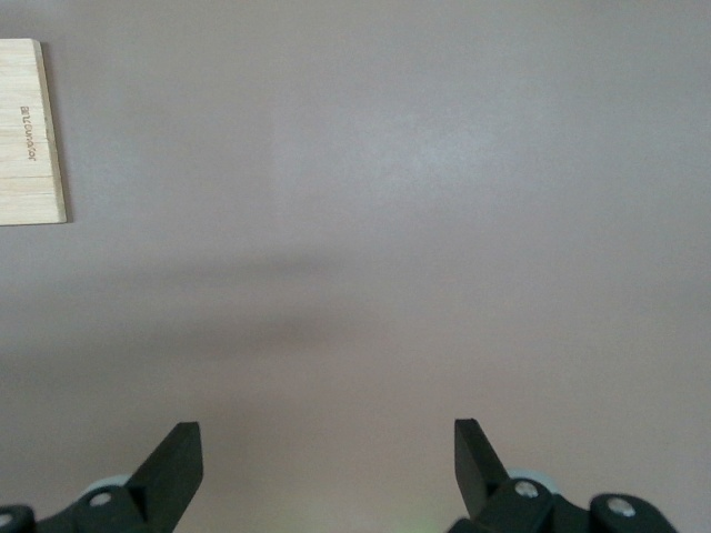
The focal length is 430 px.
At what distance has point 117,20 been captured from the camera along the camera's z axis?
563mm

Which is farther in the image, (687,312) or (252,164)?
(687,312)

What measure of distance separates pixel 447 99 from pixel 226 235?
363mm

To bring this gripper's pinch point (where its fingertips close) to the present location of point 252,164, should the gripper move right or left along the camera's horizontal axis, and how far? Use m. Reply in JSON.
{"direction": "left", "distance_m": 0.136}

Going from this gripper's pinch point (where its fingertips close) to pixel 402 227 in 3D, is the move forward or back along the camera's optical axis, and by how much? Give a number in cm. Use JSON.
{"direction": "forward", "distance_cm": 45.3}

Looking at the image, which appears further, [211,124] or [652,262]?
[652,262]

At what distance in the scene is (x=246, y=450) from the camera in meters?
0.671

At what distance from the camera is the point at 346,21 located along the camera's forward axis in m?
0.568

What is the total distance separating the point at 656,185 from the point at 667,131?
7.6 centimetres

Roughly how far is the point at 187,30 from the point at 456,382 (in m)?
0.627

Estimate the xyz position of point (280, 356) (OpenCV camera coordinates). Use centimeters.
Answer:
(-11.6, 13.3, 64.6)

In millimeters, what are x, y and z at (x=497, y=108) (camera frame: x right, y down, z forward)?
(192, -221, 590)

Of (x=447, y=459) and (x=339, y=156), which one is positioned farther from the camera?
(x=447, y=459)

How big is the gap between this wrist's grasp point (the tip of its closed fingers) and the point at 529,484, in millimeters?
81

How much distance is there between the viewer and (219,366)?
647 mm

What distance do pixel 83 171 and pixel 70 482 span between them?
48.8 cm

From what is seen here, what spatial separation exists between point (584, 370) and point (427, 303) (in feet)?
0.885

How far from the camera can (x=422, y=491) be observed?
689mm

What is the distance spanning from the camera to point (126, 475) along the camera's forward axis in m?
0.675

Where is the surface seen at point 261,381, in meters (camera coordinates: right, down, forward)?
(-0.146, 0.172, 0.652)

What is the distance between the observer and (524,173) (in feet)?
1.990

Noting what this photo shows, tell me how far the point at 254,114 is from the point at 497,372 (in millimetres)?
517

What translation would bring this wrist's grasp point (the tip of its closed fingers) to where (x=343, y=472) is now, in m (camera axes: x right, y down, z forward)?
(-0.012, 0.265, 0.517)

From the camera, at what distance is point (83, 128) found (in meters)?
0.585

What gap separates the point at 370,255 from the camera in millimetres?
623
